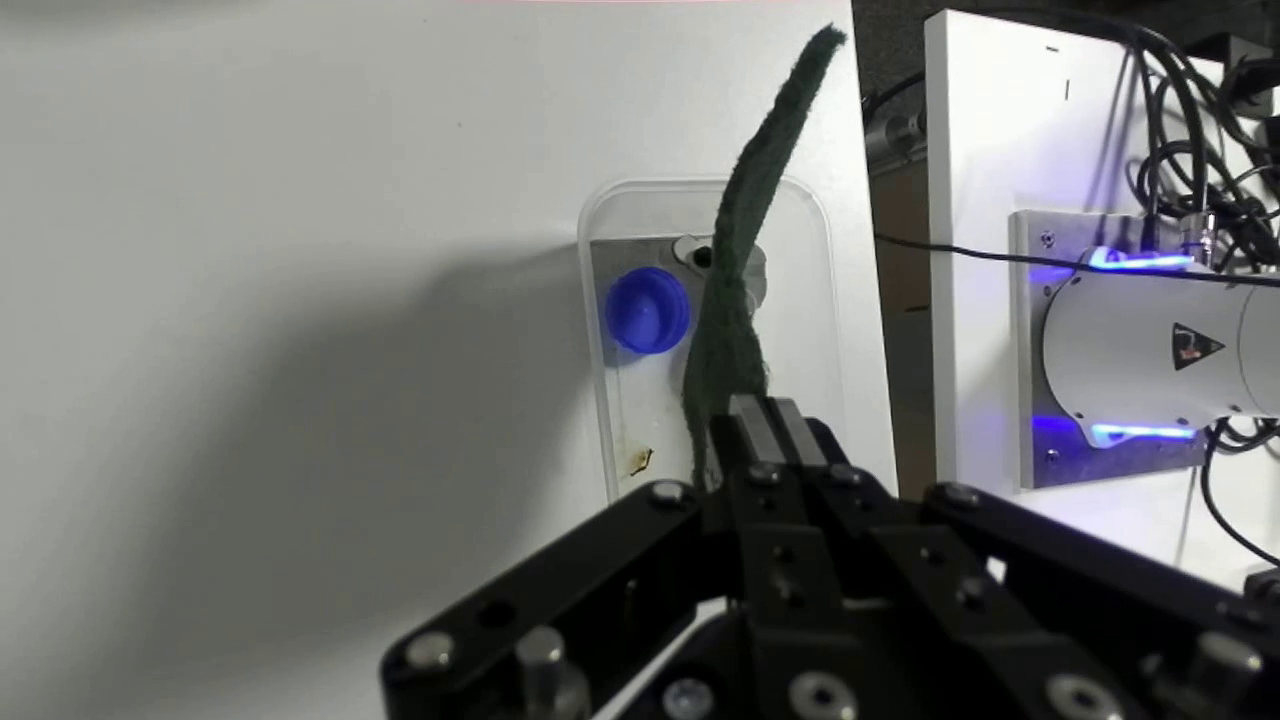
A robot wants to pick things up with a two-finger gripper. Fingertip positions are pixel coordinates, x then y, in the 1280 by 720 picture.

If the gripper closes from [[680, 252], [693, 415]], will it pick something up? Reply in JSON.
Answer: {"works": false, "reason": "slips"}

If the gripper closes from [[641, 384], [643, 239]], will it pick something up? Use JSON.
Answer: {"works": true}

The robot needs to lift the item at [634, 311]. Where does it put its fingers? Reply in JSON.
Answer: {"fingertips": [[628, 247], [650, 377]]}

